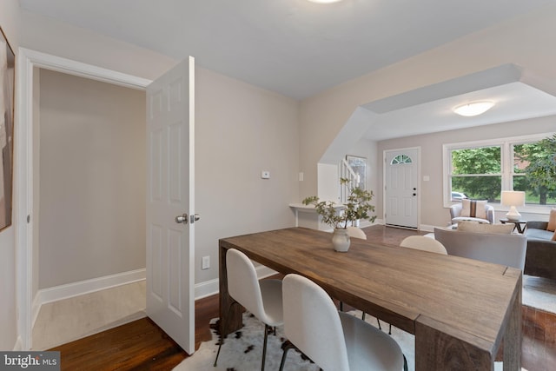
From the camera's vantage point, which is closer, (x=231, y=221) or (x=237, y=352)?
(x=237, y=352)

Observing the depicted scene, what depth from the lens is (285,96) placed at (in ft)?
10.8

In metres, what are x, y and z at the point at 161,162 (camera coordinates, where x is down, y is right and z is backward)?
(-0.19, -0.92, -1.93)

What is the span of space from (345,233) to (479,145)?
544cm

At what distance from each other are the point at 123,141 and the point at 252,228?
182 cm

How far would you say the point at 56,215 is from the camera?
244 cm

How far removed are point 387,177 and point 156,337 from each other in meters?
6.27

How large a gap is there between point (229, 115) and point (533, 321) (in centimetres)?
337

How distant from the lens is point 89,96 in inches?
103

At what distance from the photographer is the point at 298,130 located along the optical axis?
3.50 metres

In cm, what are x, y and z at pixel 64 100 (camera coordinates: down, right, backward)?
(-86, -216, -247)

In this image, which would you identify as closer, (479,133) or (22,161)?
(22,161)

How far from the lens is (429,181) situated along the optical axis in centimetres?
583

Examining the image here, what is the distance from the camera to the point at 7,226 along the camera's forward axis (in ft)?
4.24

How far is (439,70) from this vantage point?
212 centimetres

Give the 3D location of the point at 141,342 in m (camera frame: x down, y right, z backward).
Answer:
(1.13, -0.99, -1.76)

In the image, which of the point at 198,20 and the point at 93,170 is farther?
the point at 93,170

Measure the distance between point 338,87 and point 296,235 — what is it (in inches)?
76.7

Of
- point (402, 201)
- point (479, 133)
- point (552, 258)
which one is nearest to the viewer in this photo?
point (552, 258)

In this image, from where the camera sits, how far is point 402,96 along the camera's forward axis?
2.42 metres

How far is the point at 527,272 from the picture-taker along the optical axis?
259 centimetres

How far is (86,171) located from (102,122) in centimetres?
56

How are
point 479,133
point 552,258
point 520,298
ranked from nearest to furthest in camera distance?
1. point 520,298
2. point 552,258
3. point 479,133
